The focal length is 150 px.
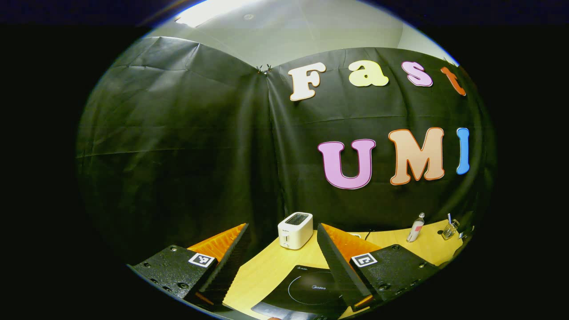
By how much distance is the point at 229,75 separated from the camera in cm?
69.4

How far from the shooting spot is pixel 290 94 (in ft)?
3.00

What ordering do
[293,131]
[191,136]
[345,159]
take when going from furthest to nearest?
[293,131] → [345,159] → [191,136]

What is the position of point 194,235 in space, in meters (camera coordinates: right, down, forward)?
(-0.389, 0.360, 0.448)

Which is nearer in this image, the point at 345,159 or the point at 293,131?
the point at 345,159

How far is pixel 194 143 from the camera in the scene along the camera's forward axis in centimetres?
52.0

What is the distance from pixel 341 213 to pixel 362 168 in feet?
1.07

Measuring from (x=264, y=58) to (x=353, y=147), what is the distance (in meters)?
1.33

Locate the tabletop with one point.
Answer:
(266,271)

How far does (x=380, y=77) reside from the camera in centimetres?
55.4

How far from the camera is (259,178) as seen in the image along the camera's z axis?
82.8 centimetres

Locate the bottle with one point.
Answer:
(415,226)

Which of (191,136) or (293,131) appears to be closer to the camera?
(191,136)

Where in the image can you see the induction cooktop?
[309,290]

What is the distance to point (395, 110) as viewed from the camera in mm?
534

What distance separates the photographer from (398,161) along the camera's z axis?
21.50 inches

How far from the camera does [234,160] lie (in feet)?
2.27

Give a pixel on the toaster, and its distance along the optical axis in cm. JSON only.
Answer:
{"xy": [295, 230], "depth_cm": 57.1}

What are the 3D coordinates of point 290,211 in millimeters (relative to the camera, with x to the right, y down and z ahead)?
(46, 388, 941)

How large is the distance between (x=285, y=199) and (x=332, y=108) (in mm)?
735

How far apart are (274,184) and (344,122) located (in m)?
0.62
